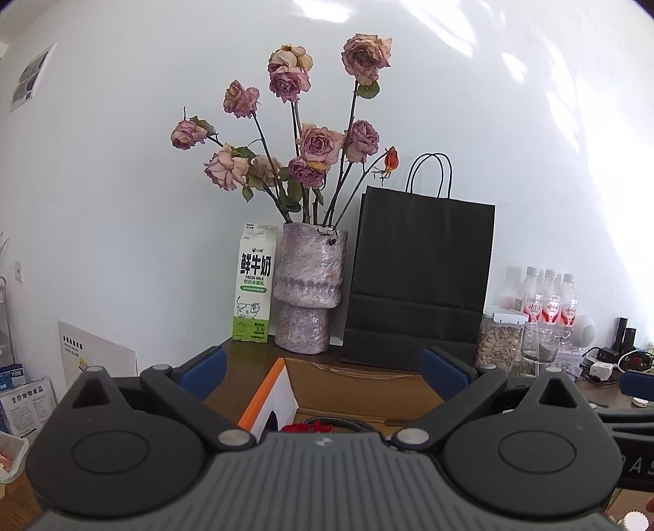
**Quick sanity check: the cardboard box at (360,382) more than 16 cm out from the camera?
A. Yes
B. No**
A

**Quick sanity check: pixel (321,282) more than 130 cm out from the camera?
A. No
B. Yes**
A

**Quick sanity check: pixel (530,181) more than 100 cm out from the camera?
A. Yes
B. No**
B

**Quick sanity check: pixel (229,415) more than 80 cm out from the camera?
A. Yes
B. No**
B

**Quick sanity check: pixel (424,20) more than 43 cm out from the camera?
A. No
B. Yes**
B

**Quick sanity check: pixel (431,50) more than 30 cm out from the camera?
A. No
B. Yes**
B

